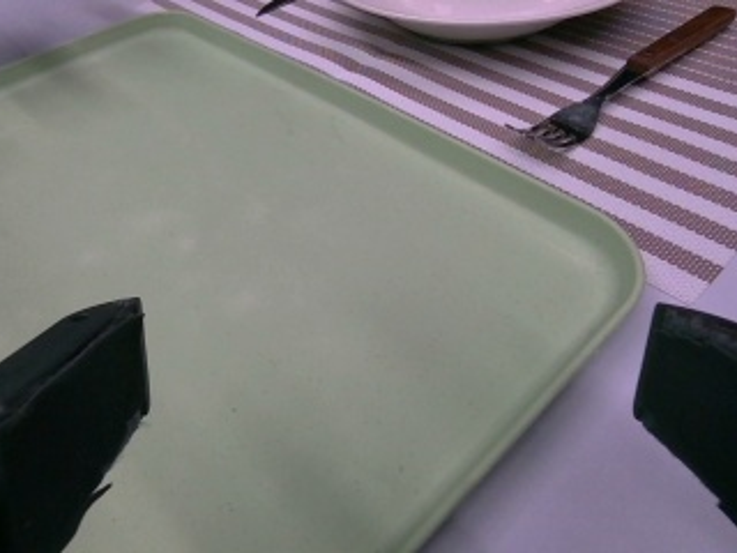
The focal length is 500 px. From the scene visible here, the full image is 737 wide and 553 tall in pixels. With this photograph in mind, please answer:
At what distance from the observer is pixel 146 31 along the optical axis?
0.358 meters

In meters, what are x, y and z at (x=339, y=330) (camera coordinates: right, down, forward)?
(-0.011, 0.020, 0.182)

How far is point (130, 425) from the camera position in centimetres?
8.1

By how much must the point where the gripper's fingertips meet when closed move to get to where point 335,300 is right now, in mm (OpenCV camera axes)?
(-15, 3, 78)

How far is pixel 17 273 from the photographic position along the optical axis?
20.9cm

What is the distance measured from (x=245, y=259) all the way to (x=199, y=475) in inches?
3.50

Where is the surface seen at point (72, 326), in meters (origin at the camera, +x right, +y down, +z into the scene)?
(-0.046, 0.008, 0.076)

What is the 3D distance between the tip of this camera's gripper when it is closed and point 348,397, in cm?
6.3

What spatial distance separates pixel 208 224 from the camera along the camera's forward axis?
0.729ft

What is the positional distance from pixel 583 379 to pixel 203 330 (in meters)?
0.134

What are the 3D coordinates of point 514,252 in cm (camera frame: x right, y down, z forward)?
(5.8, -1.0, 20.2)

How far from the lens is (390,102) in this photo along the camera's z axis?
28.3 cm

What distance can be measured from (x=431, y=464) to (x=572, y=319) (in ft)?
0.242

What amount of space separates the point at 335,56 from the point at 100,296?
213 mm

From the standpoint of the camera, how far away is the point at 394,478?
0.148 m

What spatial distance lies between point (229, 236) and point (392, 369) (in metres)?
0.096

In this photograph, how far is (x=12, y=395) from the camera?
57mm

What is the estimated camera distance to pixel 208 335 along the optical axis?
184mm

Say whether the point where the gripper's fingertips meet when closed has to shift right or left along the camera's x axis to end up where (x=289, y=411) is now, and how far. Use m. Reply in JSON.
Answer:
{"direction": "left", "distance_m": 0.028}

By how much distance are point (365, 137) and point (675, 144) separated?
14.9cm

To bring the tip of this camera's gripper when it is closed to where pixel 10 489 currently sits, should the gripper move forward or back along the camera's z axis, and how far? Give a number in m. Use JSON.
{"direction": "back", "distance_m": 0.059}

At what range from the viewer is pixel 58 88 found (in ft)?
1.025

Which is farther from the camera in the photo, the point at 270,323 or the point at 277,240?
the point at 277,240

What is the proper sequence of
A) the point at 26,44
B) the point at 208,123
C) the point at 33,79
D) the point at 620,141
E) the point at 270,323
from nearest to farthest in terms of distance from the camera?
the point at 270,323
the point at 620,141
the point at 208,123
the point at 33,79
the point at 26,44

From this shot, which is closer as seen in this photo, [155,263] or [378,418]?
[378,418]

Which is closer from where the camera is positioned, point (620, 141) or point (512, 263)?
point (512, 263)

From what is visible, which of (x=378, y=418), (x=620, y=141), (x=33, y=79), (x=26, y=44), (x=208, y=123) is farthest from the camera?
(x=26, y=44)
